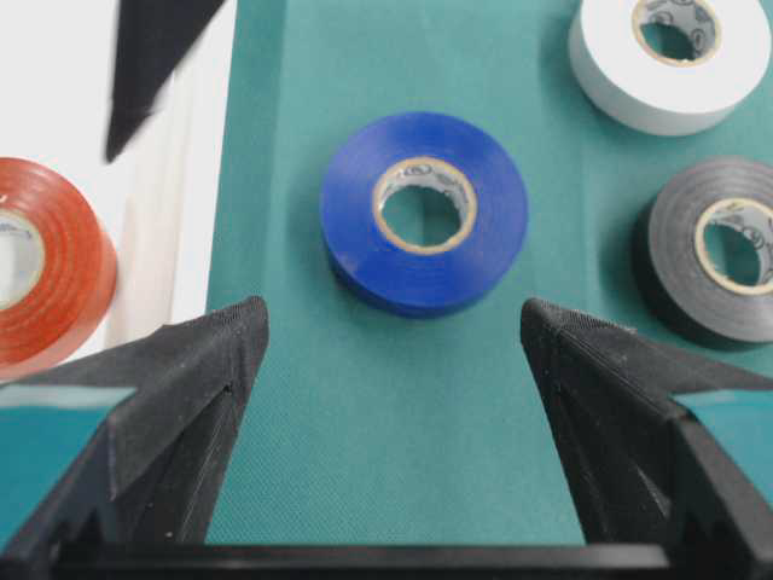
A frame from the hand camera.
Q1. What would you say the width of the blue roll @ (422, 284) is in m?
A1. The blue roll @ (422, 284): about 0.07 metres.

Q2. Camera distance of the blue roll @ (422, 284) in m?
A2. It's about 0.26 metres away.

